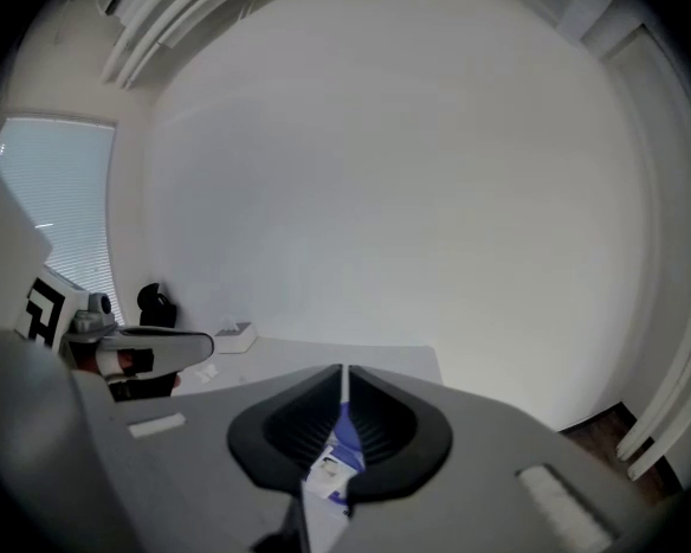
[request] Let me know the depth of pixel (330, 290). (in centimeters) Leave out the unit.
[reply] 53.0
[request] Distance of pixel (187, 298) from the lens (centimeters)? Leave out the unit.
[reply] 76.9
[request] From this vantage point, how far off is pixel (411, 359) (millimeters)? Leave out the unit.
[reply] 446
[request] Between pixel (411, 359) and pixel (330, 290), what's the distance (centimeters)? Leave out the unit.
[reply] 30.2
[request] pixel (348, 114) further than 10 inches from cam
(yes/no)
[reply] yes
